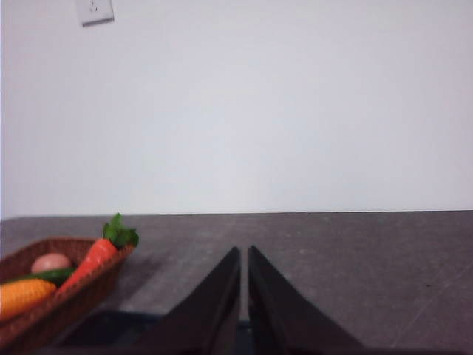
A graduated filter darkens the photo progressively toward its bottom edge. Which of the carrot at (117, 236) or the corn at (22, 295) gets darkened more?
the corn
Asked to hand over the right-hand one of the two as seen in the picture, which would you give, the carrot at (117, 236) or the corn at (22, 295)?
the carrot
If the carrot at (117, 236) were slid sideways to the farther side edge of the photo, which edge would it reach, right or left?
right
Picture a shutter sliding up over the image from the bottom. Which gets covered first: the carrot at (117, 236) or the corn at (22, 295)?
the corn
